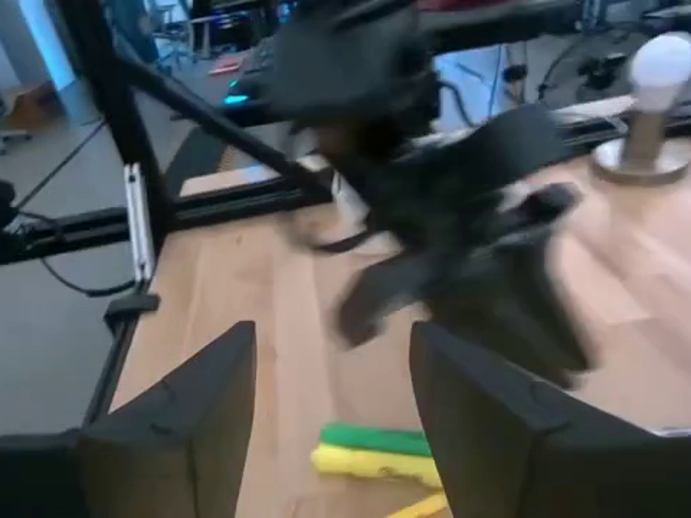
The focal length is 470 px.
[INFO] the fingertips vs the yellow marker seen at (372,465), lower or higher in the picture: higher
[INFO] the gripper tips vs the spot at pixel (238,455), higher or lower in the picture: higher
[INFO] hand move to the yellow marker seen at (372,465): right: 2in, down: 7in and forward: 6in
